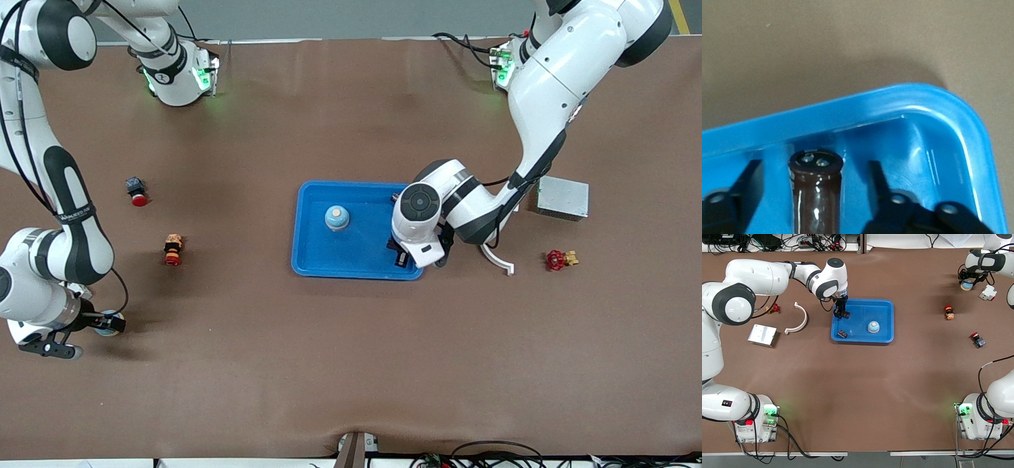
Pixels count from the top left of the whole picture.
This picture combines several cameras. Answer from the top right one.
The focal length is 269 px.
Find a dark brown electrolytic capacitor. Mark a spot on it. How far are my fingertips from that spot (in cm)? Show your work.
Where the fingertips would meet: at (814, 184), depth ≈ 16.4 cm
Dark brown electrolytic capacitor: at (815, 204), depth ≈ 13.0 cm
Ahead = object depth − fingertip depth = 13.0 − 16.4 = -3.4 cm
Right of the fingertips ≈ 0.3 cm
Down from the fingertips ≈ -0.3 cm
Straight-line distance = √(ahead² + right² + down²) = √((-3.4)² + 0.3² + (-0.3)²) = 3.4 cm
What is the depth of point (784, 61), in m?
0.15
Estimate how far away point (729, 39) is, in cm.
15.4
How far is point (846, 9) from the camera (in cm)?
14.5
